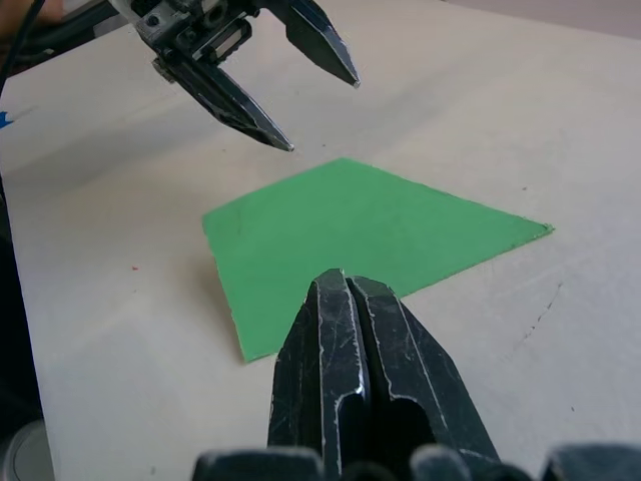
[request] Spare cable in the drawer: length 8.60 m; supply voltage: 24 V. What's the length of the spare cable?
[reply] 8.60 m
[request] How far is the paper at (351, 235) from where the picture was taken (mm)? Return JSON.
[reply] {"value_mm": 175}
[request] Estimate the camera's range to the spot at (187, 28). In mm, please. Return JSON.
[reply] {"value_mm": 187}
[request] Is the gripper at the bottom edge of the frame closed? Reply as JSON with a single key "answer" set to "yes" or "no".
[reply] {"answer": "yes"}
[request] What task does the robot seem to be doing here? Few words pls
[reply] Handling or folding a flat green sheet
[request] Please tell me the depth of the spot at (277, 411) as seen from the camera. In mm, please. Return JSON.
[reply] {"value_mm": 61}
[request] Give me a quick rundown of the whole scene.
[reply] A flat green piece, probably paper, lies on a pale, slightly marked tabletop. A dark, scuffed gripper with its fingers together points in from the bottom edge, and a second gripper with open jaws reaches in from the top left. A few small specks and scuffs are visible on the table.
